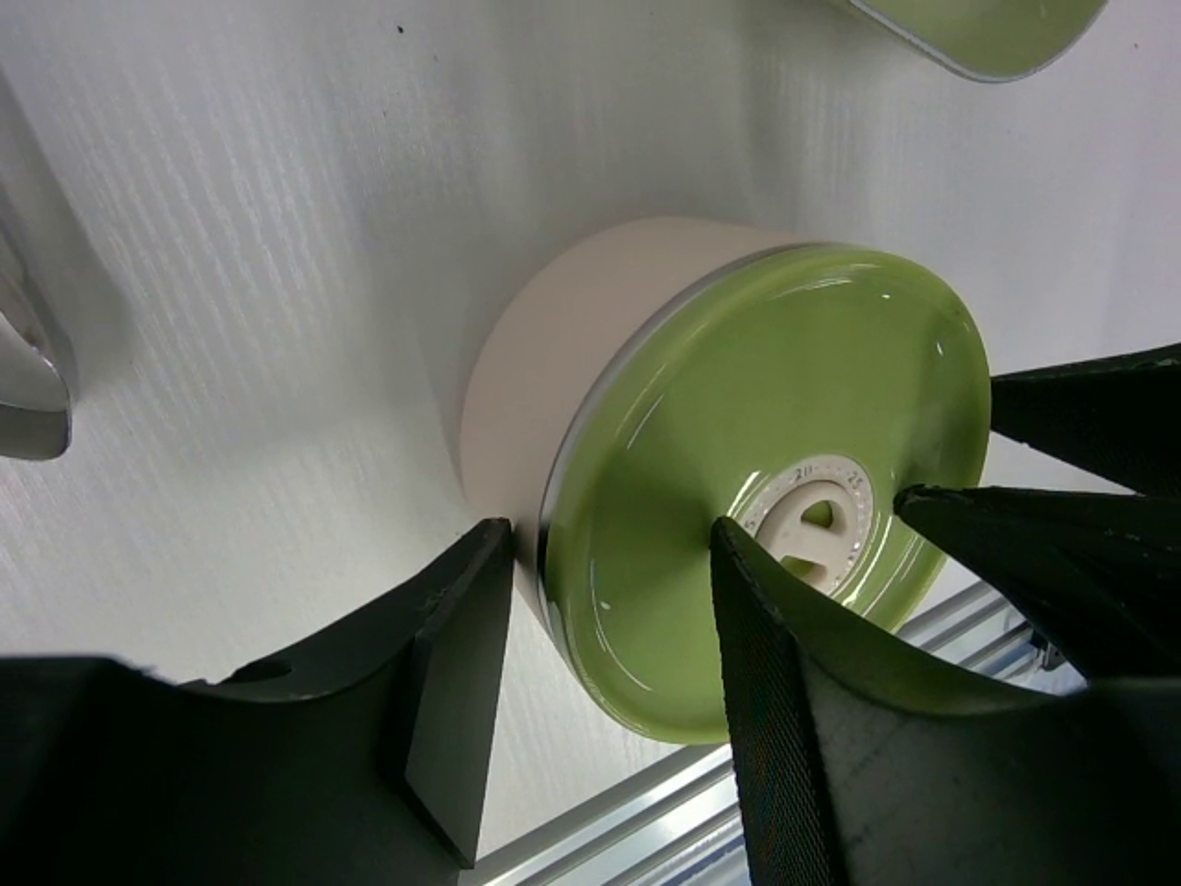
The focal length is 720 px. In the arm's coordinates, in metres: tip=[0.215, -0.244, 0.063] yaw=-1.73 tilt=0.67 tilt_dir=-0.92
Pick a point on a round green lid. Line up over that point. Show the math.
Round green lid: pixel (805, 386)
Going straight down, the gripper lands at: (604, 536)
Gap right in the picture ≈ 0.038 m
Gap up in the picture ≈ 0.029 m
Picture right, in the arm's axes = (cos(yaw), sin(yaw)) = (cos(-1.73), sin(-1.73)) = (-0.159, -0.987)
Picture up, in the arm's axes = (-sin(yaw), cos(yaw)) = (0.987, -0.159)
Move = gap right × picture right + gap up × picture up = 0.038 × (-0.159, -0.987) + 0.029 × (0.987, -0.159) = (0.023, -0.042) m
New position = tip + move = (0.215, -0.244) + (0.023, -0.042) = (0.238, -0.286) m
Distance to move = √(0.023² + (-0.042)²) = 0.048 m
Lined up to begin with (within 0.02 m)? 0.048 ≥ 0.02, so no
